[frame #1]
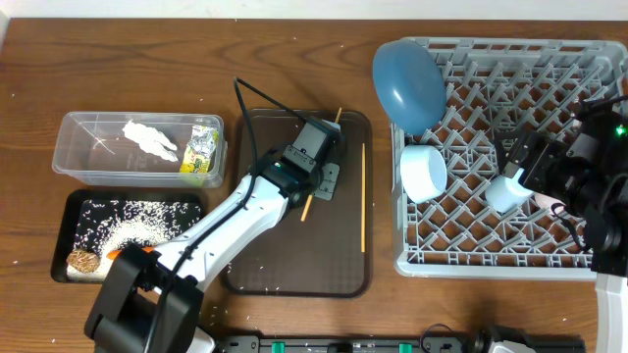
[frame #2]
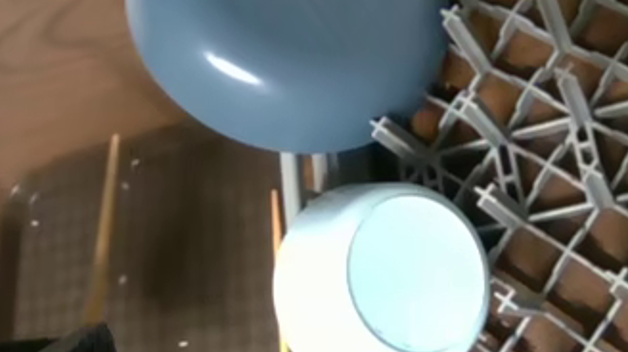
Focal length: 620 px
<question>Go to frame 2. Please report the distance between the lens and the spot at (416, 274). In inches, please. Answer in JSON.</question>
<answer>{"answer_in": 12.3}</answer>
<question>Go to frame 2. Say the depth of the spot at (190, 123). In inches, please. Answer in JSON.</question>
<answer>{"answer_in": 21.0}</answer>
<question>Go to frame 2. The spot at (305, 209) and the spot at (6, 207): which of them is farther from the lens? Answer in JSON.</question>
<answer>{"answer": "spot at (6, 207)"}</answer>
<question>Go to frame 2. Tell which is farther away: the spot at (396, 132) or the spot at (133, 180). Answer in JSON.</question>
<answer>{"answer": "spot at (133, 180)"}</answer>
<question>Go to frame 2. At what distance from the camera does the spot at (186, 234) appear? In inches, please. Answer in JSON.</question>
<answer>{"answer_in": 20.0}</answer>
